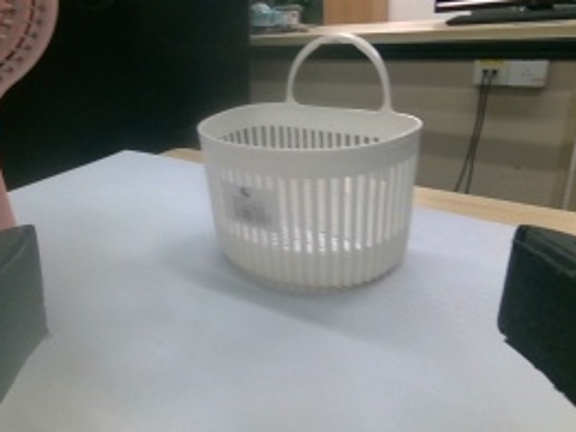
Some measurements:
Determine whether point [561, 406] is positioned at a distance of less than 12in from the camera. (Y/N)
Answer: Y
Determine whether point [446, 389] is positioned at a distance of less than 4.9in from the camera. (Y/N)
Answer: N
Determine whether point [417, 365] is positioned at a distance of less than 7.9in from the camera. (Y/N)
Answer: N
